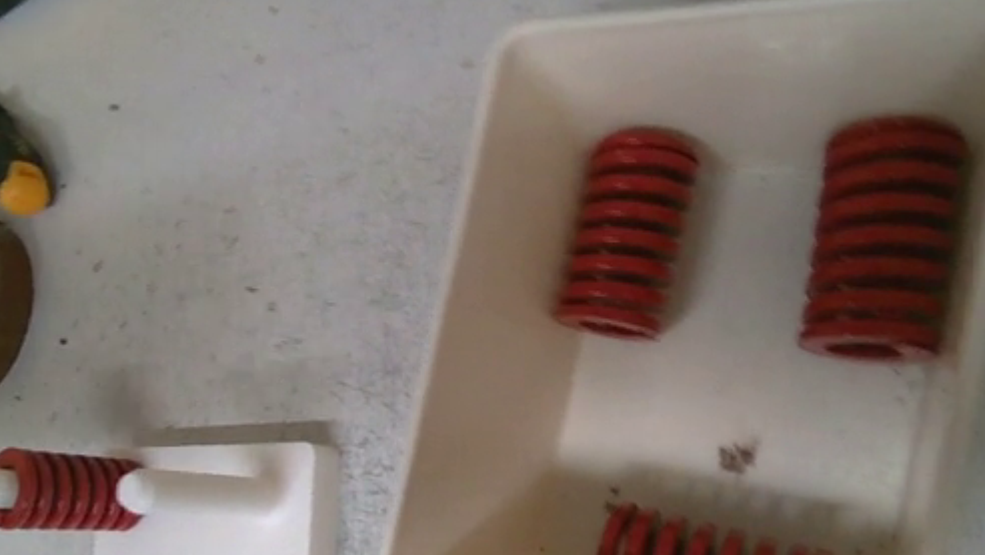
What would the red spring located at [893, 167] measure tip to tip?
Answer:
around 0.057 meters
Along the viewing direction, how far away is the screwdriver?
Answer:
around 0.389 meters
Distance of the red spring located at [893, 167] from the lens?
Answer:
around 0.174 meters
